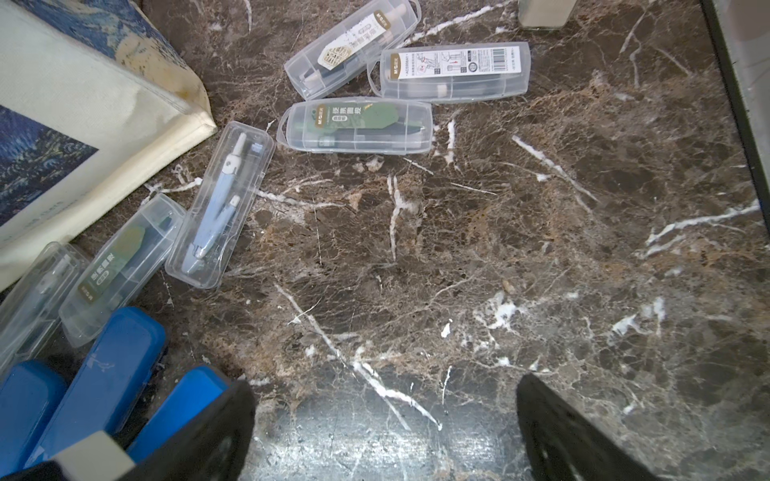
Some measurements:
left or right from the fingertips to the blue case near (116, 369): left
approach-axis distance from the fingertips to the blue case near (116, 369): 8.5 centimeters
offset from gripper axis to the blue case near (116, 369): 21.6 centimeters to the left and 9.6 centimeters down
